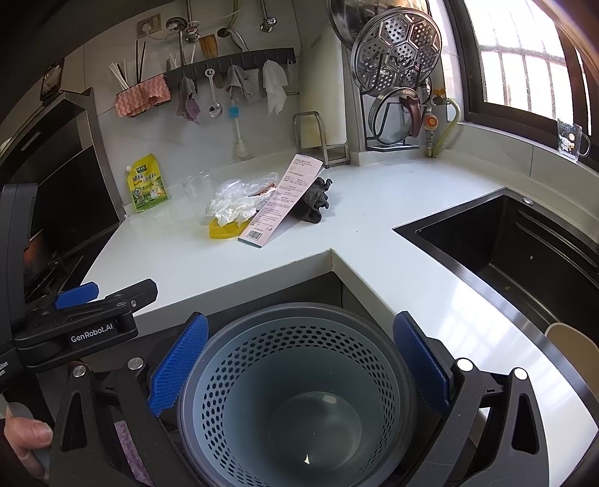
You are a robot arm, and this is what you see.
**Question:** Is the spot at pixel <267, 90> nearer the camera than the spot at pixel <138, 244>, or is it the reverse?
**Answer:** The closer one is the spot at pixel <138, 244>.

**Question:** Is the spot at pixel <407, 74> nearer the camera than the spot at pixel <130, 149>, or is it the reverse?
**Answer:** The closer one is the spot at pixel <407, 74>.

**Question:** Is the spot at pixel <191, 124> nearer the camera than the spot at pixel <455, 343>, or is it the reverse?
**Answer:** The closer one is the spot at pixel <455, 343>.

**Question:** distance the spot at pixel <407, 74> and the spot at pixel <138, 244>
**Answer:** Around 80 centimeters.

